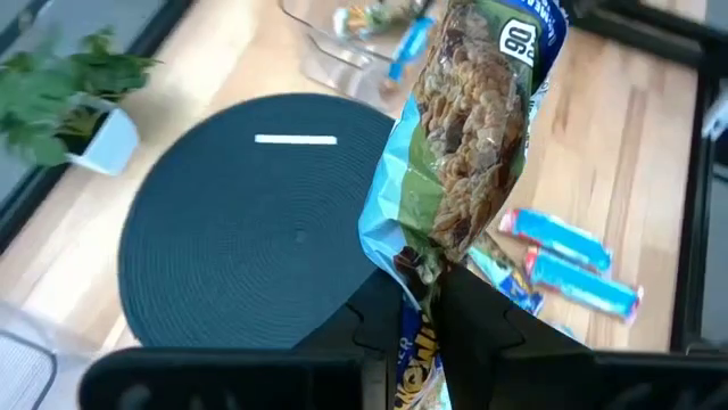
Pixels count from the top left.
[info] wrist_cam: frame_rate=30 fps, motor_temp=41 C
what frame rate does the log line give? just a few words 30 fps
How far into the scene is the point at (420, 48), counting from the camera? 49.2 cm.
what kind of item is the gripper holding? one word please bar
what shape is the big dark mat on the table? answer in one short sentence it's round.
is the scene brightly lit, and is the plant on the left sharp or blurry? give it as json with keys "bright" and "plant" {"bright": true, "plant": "blurry"}
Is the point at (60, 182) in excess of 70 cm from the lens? No.
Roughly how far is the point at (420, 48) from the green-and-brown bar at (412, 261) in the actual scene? 47.1 cm.
